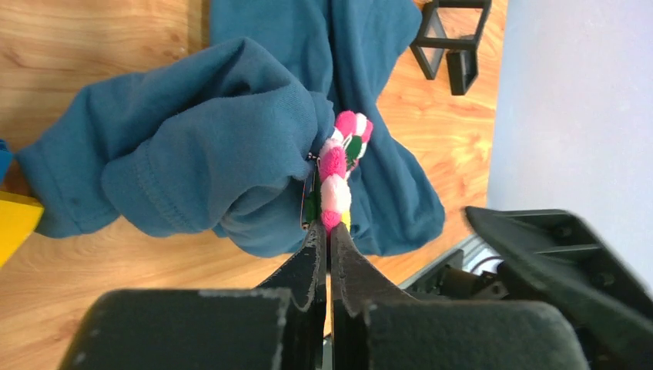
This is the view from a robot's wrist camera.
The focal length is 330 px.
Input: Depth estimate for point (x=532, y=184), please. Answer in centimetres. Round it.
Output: 75 cm
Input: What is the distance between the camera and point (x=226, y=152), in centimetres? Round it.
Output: 13 cm
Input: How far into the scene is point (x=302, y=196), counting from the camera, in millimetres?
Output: 163 mm
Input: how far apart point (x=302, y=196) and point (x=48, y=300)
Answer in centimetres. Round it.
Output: 15 cm
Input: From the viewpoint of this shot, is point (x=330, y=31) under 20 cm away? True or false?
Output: False
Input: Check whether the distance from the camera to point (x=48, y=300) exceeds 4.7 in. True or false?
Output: True
